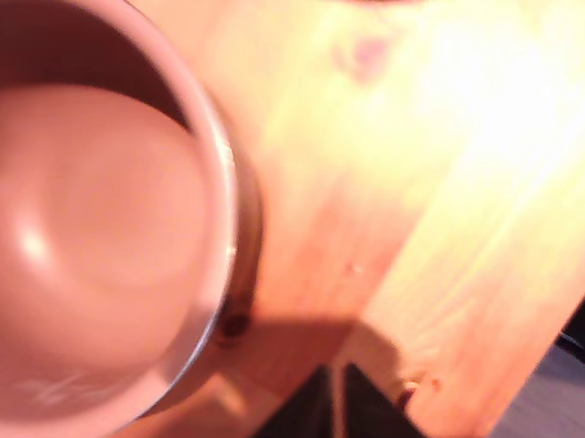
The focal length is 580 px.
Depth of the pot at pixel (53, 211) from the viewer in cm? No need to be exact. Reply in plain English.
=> 28 centimeters or so.
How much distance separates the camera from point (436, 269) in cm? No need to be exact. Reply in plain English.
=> 26 centimeters, roughly.
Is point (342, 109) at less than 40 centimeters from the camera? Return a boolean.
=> True
